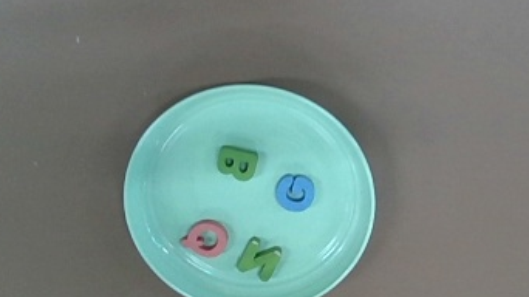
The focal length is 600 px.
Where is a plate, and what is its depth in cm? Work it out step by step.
Pixel: (249, 191)
Endpoints: (124, 199), (375, 199)
Size in pixels = 375 - 124 = 251 px
Physical size ≈ 19.7 cm
Distance from the camera = focal length × physical size / size in pixels = 600 × 19.7 / 251 = 47.1 cm
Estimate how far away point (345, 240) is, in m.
0.502
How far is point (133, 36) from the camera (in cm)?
45.5
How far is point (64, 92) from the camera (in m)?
0.465
